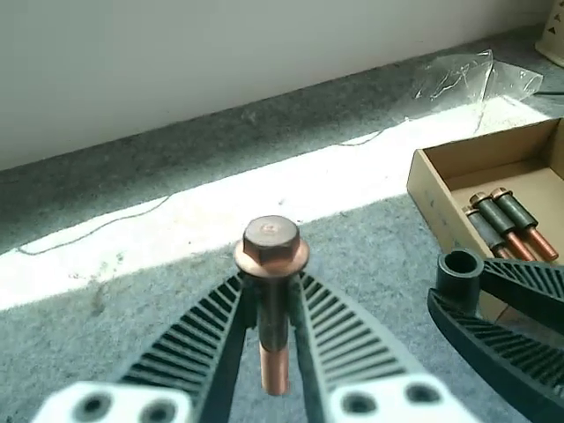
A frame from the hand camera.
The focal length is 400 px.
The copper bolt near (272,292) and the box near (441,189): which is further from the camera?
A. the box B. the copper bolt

A.

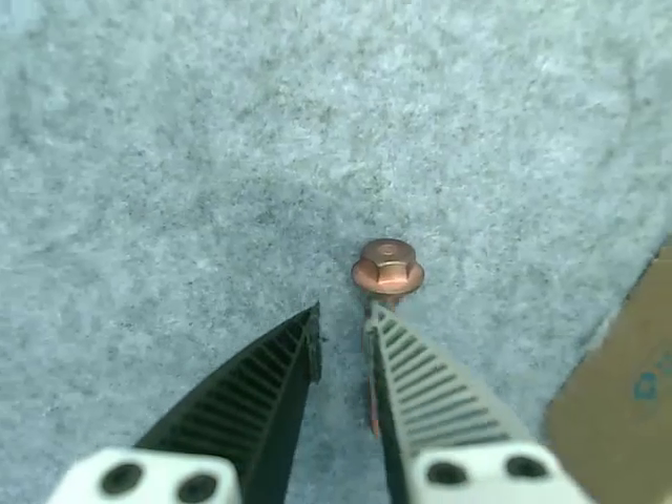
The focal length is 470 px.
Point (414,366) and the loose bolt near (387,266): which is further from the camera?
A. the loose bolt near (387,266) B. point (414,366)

A.

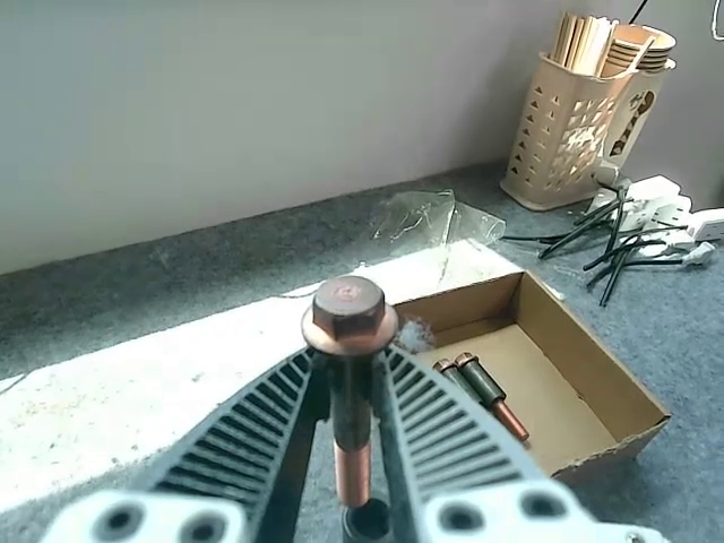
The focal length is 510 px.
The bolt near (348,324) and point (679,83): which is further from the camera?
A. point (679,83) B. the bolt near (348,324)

A.

